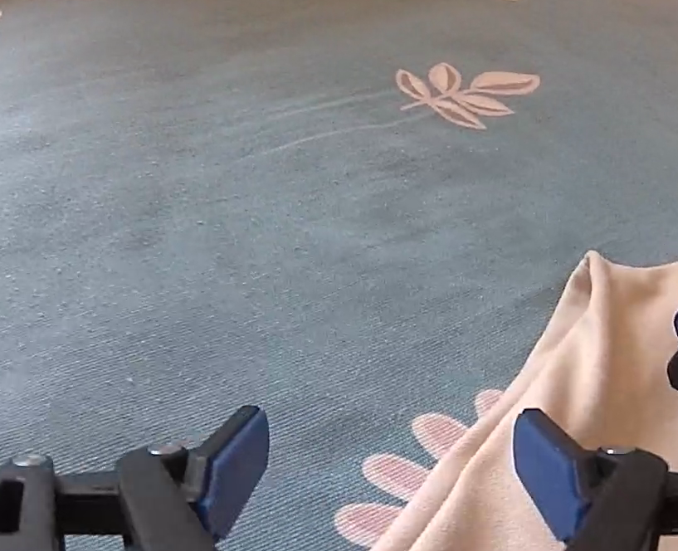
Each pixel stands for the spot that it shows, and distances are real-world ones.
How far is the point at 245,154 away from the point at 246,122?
3.3cm

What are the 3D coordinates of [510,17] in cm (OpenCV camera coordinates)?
(15.4, -23.6, 51.6)

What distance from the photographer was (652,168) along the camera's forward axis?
0.360 metres

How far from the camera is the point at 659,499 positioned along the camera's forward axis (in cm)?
7.9

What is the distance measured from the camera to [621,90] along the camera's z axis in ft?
1.442

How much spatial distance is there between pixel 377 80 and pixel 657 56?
12.29 inches

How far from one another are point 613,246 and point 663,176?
0.096 metres

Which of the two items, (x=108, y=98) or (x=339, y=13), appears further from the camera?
(x=339, y=13)

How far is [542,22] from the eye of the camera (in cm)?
51.7

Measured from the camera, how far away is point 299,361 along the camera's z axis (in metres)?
0.236

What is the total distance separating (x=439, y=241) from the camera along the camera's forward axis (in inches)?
11.55

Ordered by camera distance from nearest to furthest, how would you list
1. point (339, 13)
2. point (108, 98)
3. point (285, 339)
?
point (285, 339)
point (108, 98)
point (339, 13)

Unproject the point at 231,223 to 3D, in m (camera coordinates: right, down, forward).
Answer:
(-0.051, -0.024, 0.287)

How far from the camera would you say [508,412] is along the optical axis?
210 mm

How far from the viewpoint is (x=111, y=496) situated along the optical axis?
0.088m

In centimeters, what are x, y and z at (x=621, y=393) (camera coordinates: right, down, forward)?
(10.9, 4.6, 22.0)

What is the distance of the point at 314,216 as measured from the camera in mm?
298

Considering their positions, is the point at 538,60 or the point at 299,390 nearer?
the point at 299,390

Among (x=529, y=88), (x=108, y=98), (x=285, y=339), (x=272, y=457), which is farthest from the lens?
(x=529, y=88)

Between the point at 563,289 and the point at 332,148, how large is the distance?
0.147 m

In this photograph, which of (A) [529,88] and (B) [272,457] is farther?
(A) [529,88]

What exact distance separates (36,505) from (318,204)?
0.240m

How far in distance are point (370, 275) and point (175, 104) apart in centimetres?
17.6
